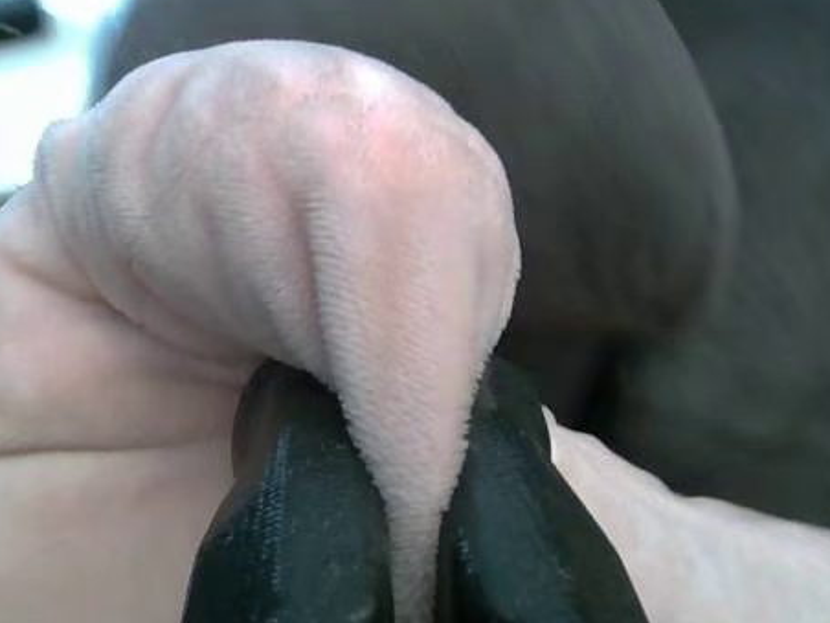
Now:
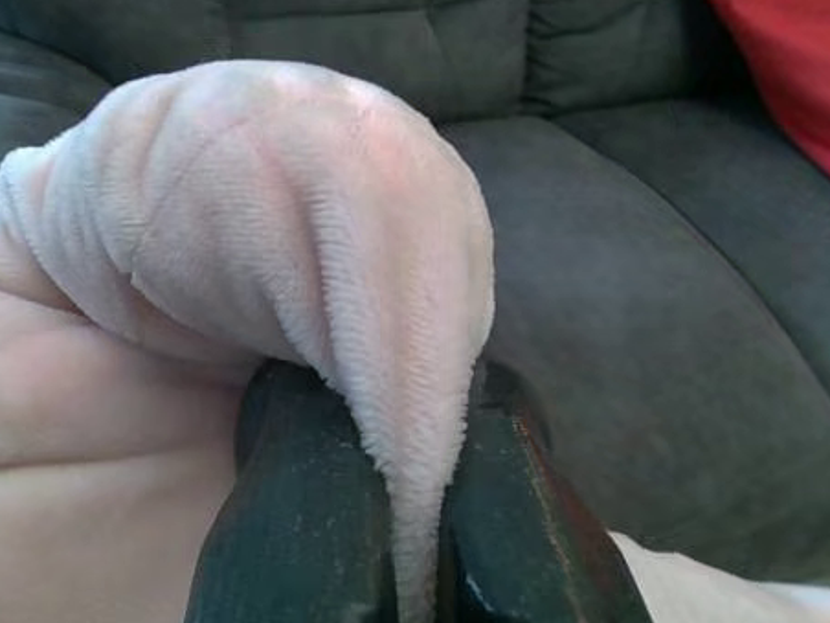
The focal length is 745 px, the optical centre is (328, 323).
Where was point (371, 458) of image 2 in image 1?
moved
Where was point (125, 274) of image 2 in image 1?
moved
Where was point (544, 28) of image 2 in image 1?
out of view
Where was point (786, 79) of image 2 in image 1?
out of view
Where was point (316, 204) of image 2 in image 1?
moved
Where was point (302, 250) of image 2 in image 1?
moved
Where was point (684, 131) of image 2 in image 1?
out of view
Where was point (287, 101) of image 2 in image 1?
moved
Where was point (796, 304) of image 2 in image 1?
out of view
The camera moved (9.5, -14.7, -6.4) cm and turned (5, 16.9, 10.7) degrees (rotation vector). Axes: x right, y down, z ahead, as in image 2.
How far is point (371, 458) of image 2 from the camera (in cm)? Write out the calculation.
Same point in image 1: it moved, so can't triangulate
Estimated depth ≈ 6.6 cm
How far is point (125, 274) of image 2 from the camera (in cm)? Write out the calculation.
Same point in image 1: it moved, so can't triangulate
Estimated depth ≈ 9.4 cm
